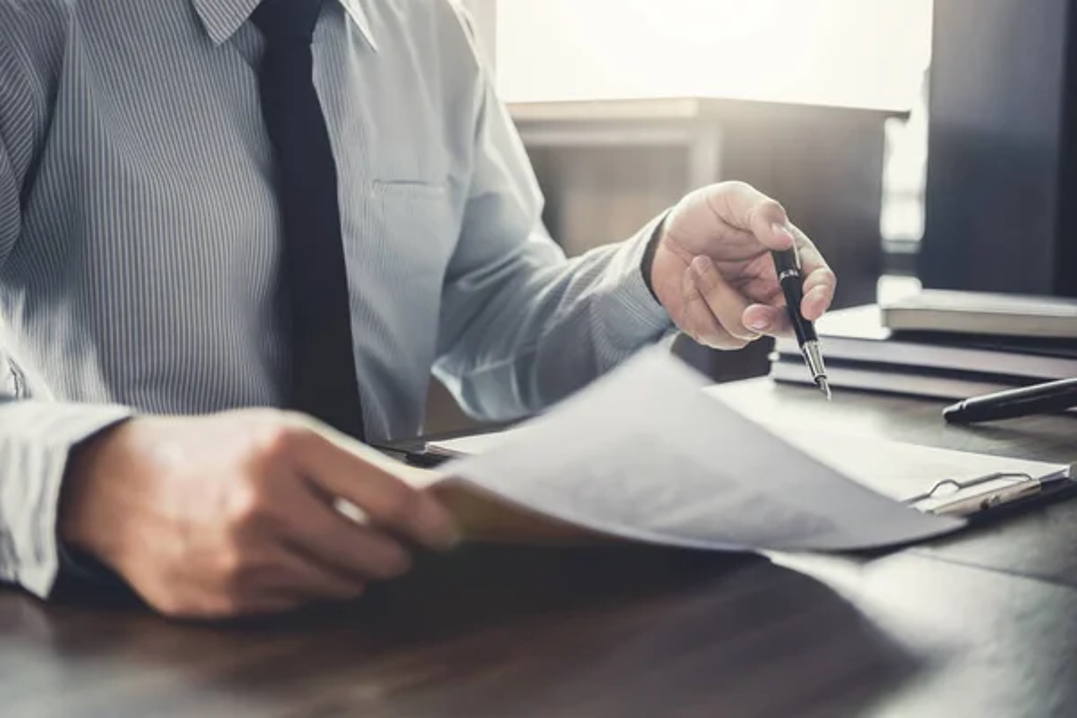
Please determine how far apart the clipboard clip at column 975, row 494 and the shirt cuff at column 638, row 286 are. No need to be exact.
0.5 meters
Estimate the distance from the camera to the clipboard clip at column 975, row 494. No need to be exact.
1.3 meters
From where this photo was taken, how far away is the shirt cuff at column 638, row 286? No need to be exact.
1.7 meters
